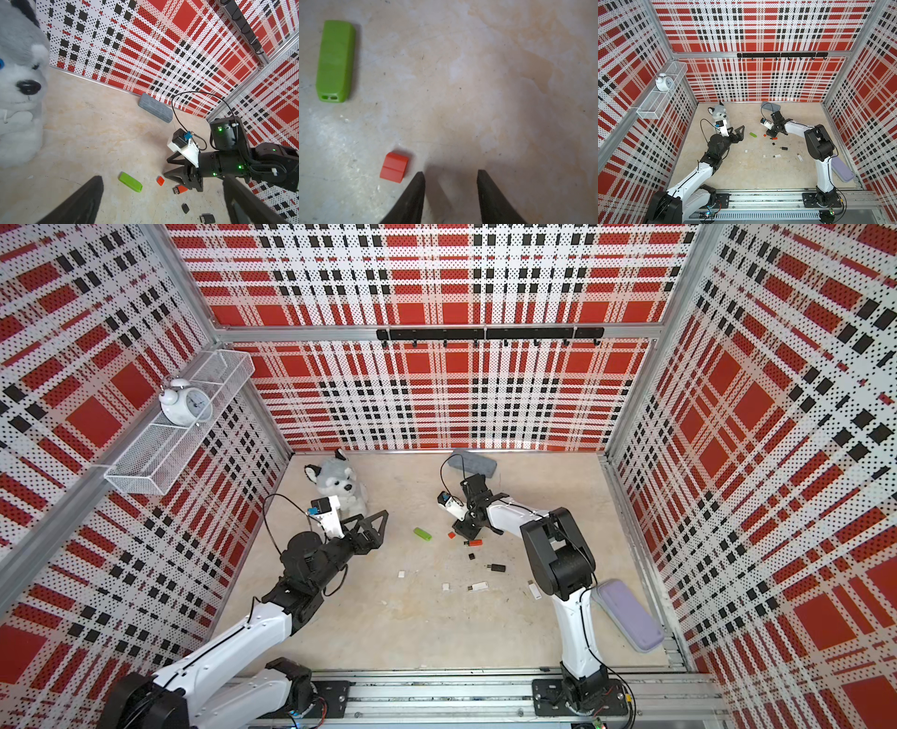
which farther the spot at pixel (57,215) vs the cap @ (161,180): cap @ (161,180)
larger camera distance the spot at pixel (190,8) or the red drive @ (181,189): spot at pixel (190,8)
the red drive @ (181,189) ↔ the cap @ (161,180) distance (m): 0.068
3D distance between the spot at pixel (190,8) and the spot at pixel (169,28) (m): 0.090
